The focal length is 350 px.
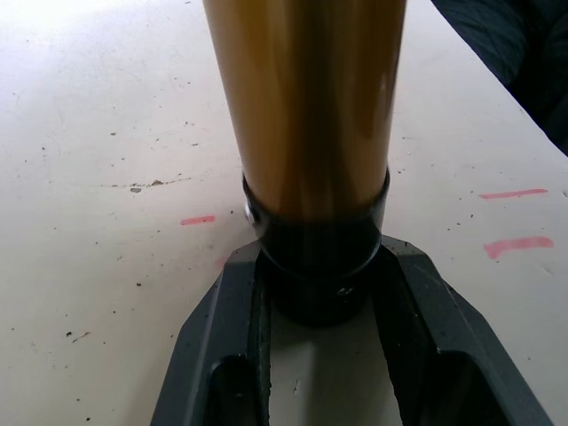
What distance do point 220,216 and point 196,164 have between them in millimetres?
30

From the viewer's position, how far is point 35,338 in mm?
95

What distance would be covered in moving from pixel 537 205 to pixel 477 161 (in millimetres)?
26

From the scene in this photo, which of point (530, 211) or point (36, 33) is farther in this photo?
point (36, 33)

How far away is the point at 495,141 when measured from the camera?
13.8 cm

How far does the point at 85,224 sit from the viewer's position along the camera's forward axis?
120 millimetres

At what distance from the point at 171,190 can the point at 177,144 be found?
27 millimetres

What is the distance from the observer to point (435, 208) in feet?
0.386

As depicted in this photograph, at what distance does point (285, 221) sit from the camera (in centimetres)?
6.6

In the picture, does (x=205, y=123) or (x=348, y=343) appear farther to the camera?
(x=205, y=123)

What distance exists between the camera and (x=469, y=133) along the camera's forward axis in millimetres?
142

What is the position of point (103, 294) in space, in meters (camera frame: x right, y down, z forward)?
(-0.054, 0.024, 0.102)

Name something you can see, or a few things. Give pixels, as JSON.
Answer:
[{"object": "orange-gold barrel", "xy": [307, 97]}]

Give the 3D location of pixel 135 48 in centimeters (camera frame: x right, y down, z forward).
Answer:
(-8.9, -9.8, 20.4)

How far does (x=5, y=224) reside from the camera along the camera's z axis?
122 mm

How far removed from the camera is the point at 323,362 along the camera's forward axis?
8.6 centimetres

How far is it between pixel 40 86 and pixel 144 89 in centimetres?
6.1

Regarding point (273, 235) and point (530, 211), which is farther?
point (530, 211)
